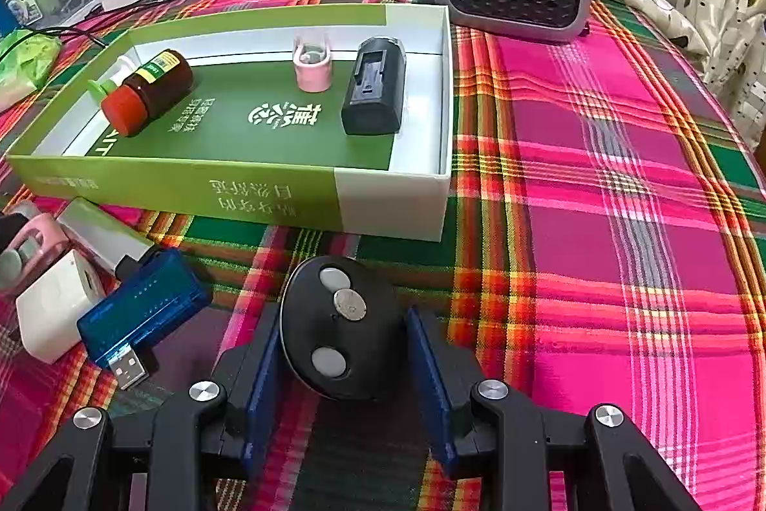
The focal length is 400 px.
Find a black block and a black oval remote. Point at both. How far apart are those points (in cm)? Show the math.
Black block: at (375, 85), depth ~ 18.2 cm
Black oval remote: at (340, 337), depth ~ 10.7 cm
Difference in the image plane ~ 9.7 cm
Depth difference = 18.2 - 10.7 = 7.5 cm
Straight-line distance = sqrt(difference in the image plane**2 + depth difference**2) = sqrt(9.7**2 + 7.5**2) = 12.3 cm
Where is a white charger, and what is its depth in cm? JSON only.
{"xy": [52, 305], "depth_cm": 12.3}
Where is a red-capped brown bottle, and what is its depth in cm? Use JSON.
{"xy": [146, 95], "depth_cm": 20.1}
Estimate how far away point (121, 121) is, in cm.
20.1
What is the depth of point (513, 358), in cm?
11.6
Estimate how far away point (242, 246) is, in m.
0.156
